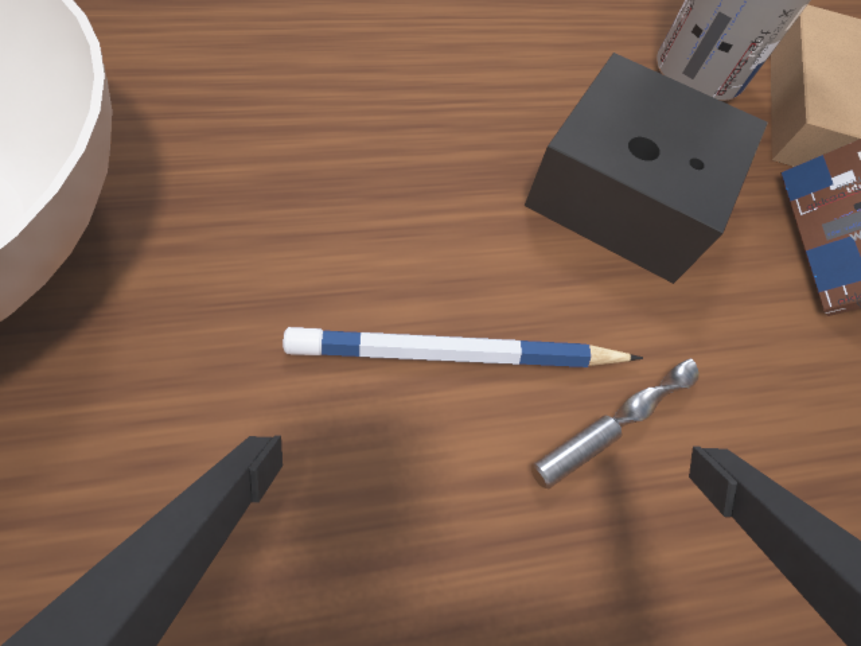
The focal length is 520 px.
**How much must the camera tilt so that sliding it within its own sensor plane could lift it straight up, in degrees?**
62

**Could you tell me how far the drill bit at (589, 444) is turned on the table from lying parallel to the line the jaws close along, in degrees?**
35

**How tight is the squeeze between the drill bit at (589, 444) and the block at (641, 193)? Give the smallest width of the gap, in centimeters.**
4

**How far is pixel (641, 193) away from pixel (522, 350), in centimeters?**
8

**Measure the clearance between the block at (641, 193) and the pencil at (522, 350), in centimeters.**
5

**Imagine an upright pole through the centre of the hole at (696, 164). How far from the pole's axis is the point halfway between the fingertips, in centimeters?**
16

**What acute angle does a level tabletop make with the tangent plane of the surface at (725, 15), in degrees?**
90

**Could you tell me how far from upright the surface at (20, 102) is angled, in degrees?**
44

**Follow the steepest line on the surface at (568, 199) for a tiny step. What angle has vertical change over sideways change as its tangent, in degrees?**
90

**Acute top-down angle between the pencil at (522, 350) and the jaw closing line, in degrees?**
1

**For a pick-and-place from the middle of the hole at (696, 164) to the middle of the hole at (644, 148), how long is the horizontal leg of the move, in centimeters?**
2

